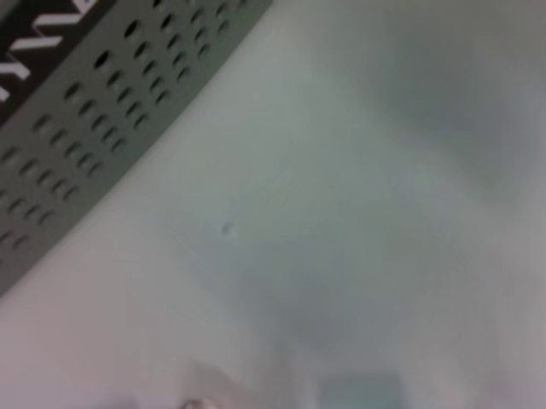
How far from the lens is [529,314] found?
0.20 meters

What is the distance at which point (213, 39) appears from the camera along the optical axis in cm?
17.0

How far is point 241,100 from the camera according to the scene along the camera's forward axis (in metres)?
0.20

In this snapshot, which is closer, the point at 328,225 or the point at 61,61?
the point at 61,61

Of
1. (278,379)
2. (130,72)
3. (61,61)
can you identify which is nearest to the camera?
(61,61)

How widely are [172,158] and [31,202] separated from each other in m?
0.07

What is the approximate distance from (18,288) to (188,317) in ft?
0.20

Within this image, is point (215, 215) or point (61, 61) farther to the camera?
point (215, 215)

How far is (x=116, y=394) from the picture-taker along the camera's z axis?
186mm

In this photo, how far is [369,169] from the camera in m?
0.20

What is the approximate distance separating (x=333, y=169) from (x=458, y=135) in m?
0.05

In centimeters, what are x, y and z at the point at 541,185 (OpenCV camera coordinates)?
(10.6, -0.9, 20.3)

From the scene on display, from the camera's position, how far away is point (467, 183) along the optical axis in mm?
202

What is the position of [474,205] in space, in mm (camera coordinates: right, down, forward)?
(80, -1, 201)

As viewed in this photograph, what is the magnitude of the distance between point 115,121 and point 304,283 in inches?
3.57

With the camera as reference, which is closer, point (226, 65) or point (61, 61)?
point (61, 61)

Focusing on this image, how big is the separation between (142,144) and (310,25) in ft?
0.28

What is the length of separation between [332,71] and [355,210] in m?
0.06

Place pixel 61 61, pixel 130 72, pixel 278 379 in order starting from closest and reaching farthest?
pixel 61 61 → pixel 130 72 → pixel 278 379

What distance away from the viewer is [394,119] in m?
0.20

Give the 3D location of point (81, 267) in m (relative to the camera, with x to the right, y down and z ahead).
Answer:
(-0.068, 0.022, 0.192)

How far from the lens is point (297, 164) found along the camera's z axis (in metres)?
0.20

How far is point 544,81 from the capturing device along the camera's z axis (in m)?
0.21
